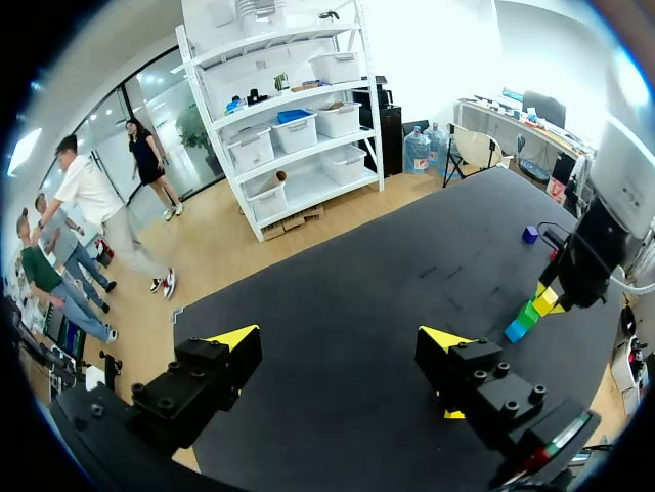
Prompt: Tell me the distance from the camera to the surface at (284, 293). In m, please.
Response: Depth: 0.39 m.

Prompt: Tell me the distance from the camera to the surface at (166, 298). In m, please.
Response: Depth: 1.32 m.

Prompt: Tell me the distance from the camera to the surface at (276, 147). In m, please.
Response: Depth: 1.33 m.

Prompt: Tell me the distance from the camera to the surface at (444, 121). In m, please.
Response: Depth: 2.02 m.

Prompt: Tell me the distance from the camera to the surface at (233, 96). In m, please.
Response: Depth: 1.12 m.

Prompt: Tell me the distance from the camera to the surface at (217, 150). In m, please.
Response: Depth: 1.05 m.

